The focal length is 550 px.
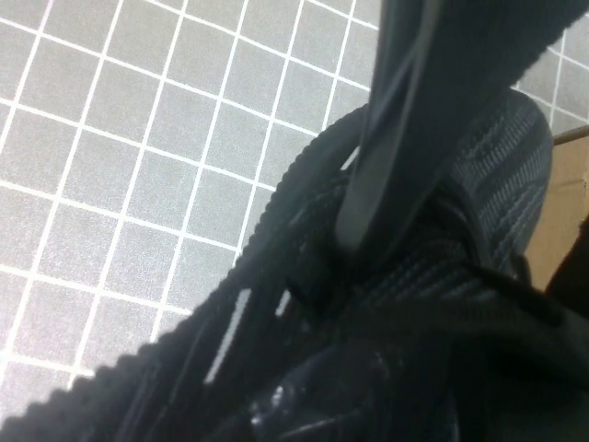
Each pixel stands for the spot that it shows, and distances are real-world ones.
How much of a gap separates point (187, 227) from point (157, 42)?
0.12 metres

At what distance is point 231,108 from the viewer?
38.4 centimetres

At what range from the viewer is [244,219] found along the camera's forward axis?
0.38m

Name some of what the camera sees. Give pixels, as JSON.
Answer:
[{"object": "shoe", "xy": [303, 275]}]

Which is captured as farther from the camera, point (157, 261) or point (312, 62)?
point (312, 62)

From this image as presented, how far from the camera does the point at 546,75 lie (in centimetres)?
48.1

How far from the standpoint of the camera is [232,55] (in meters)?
0.39

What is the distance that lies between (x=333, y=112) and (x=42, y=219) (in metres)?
0.21

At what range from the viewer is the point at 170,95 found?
371 mm

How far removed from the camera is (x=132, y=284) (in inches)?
13.78

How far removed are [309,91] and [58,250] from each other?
20.3 cm

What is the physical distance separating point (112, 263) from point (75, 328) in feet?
0.14

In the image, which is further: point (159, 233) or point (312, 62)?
point (312, 62)

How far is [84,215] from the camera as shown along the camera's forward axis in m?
0.34

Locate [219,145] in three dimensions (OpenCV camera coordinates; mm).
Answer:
(-46, -56, 378)

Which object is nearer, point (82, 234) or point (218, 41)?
point (82, 234)

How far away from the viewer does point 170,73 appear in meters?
0.37

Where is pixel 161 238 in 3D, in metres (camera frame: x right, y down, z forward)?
(-0.081, 0.008, 0.359)
